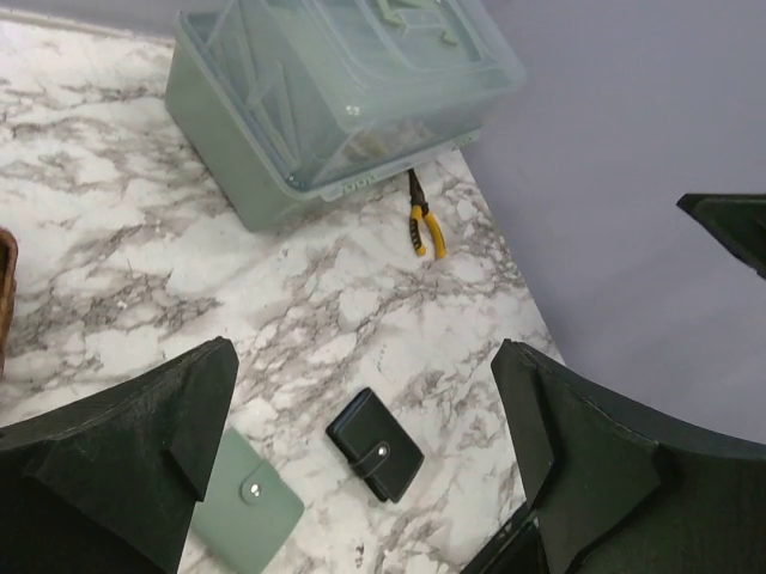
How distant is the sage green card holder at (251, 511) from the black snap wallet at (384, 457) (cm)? Around 15.0 cm, point to point.
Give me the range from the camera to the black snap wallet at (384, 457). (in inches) The depth is 19.6 in.
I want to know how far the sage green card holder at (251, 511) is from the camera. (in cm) Somewhere near 40.1 cm.
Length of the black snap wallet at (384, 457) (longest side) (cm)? around 10.9 cm
